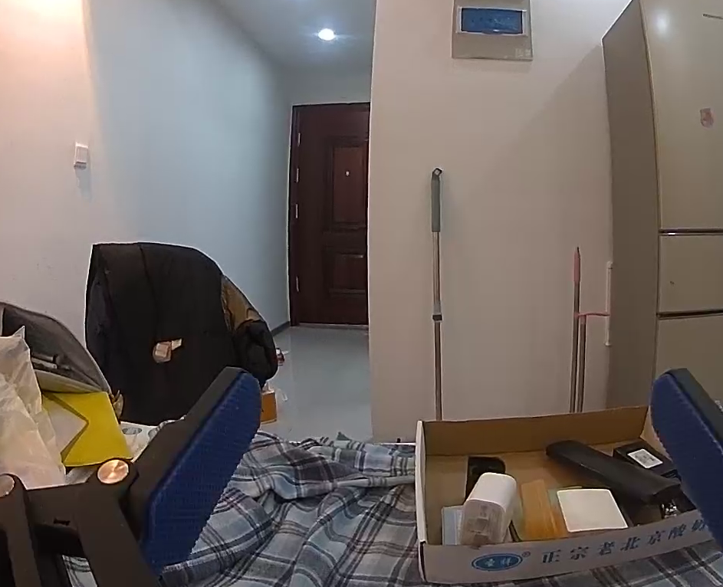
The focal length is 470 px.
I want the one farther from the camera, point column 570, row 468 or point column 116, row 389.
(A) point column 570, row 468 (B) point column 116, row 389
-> B
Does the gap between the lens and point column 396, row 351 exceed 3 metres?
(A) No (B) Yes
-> A
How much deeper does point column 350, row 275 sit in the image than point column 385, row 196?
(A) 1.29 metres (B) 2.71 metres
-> B
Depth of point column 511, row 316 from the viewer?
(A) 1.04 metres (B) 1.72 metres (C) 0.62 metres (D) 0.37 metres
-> B
